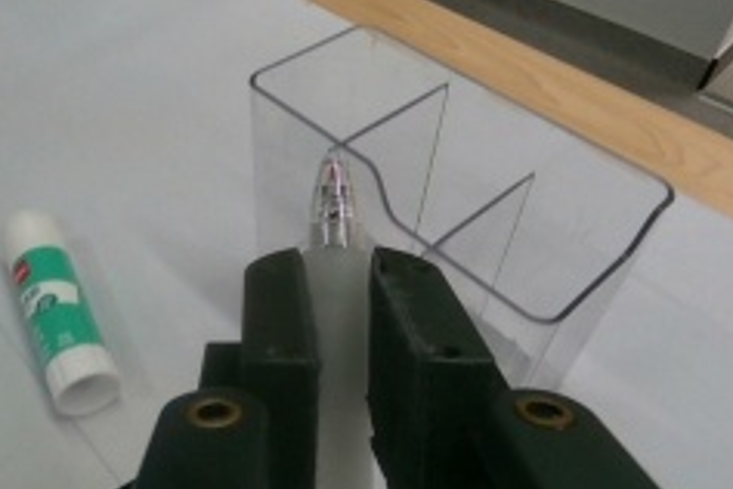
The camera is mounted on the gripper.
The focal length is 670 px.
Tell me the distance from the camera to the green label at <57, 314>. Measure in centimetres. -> 26.0 centimetres
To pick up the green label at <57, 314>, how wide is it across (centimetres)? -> 2.1 centimetres
